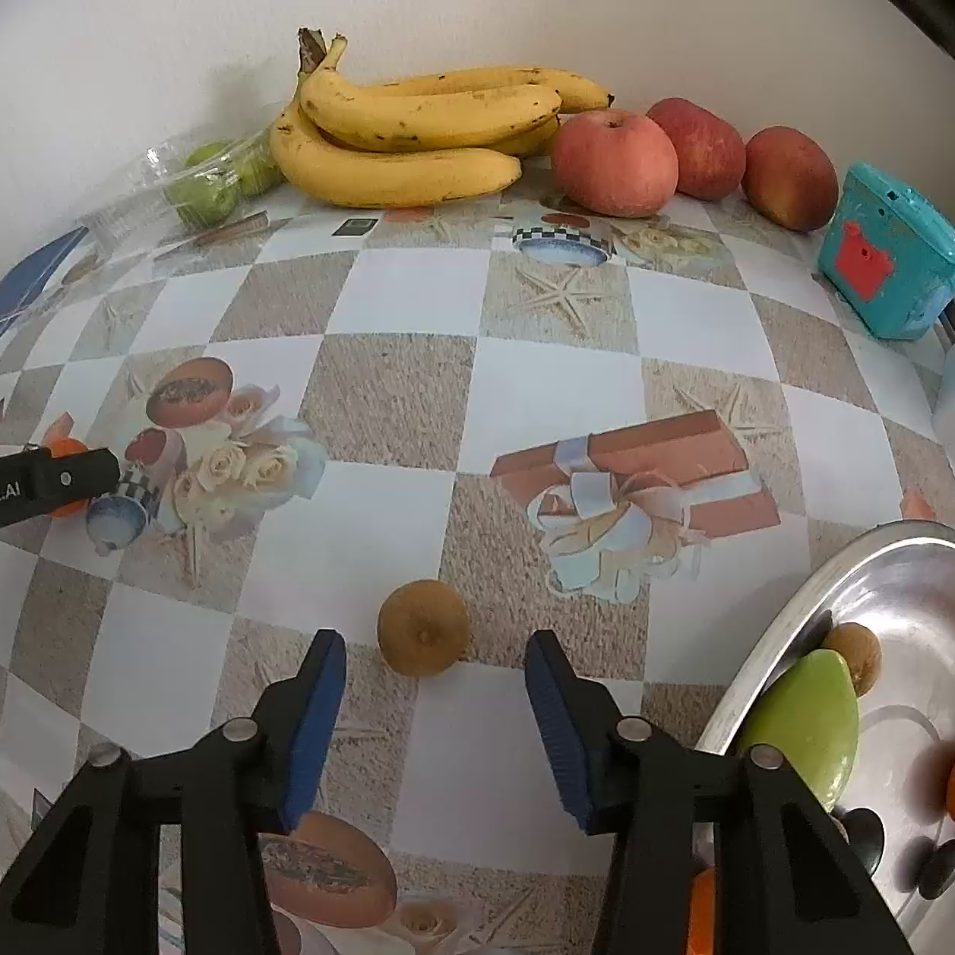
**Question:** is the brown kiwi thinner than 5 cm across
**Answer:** Yes

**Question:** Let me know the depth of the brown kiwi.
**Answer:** Roughly 11.9 cm

